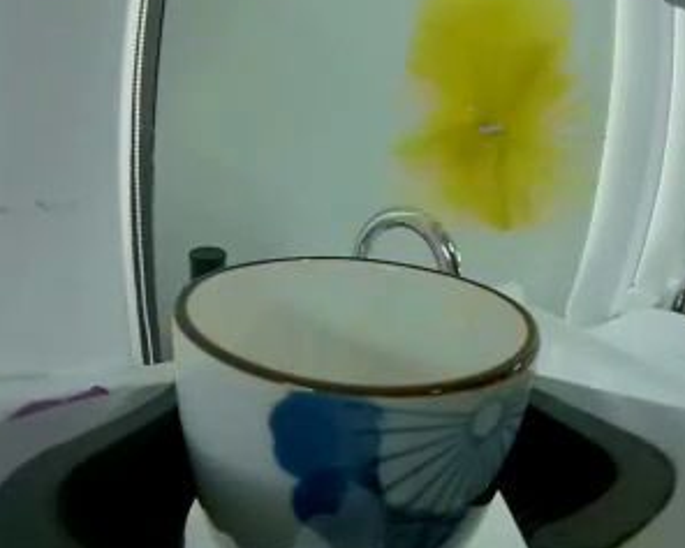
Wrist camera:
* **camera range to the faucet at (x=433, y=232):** 13 inches.
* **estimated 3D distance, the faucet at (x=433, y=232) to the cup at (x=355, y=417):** 11 inches.
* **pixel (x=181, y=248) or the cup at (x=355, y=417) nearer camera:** The cup at (x=355, y=417).
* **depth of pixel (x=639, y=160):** 38 inches.
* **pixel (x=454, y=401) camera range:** 3 inches.
